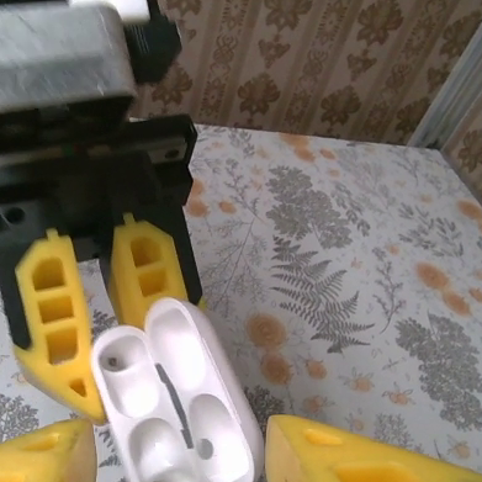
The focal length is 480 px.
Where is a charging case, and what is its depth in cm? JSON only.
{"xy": [185, 429], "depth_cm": 14.2}
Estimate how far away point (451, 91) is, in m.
0.766
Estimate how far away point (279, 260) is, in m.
0.531
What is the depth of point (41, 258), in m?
0.156
